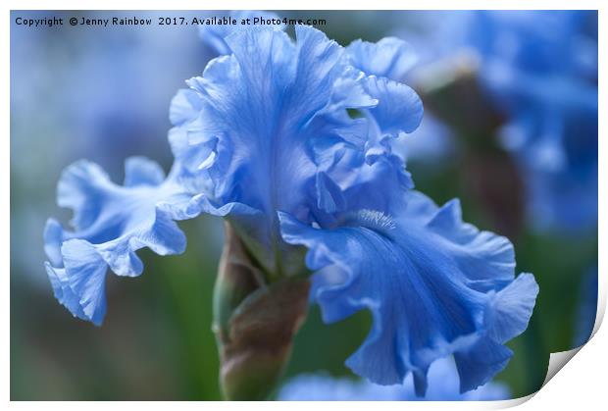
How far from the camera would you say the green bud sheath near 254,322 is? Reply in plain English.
The green bud sheath near 254,322 is at a depth of 34 centimeters.

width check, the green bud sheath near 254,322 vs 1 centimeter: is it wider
yes

